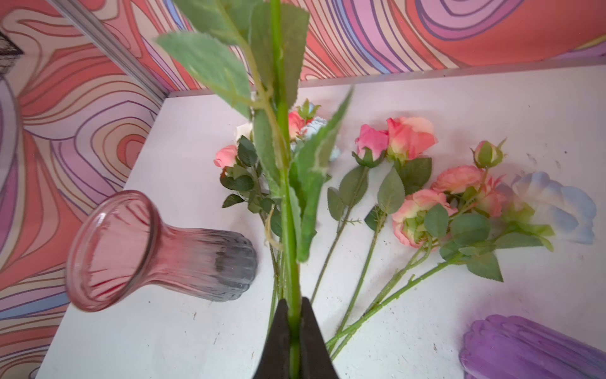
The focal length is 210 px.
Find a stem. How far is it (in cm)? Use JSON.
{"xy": [383, 216], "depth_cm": 31.8}
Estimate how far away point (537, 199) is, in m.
0.23
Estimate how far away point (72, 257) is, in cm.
19.7
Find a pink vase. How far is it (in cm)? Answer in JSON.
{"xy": [129, 251], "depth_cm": 23.0}
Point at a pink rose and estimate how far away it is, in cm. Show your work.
Pixel: (226, 154)
Edges: (221, 168), (231, 145)
Apparent span = √((231 - 221)² + (168 - 145)²) = 25 px
Real span ≈ 4.8 cm
Depth = focal length × real span / apparent span = 210 × 4.8 / 25 = 40.3 cm
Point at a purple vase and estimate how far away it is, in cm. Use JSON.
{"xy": [512, 349], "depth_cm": 18.6}
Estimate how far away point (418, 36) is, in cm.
37.8
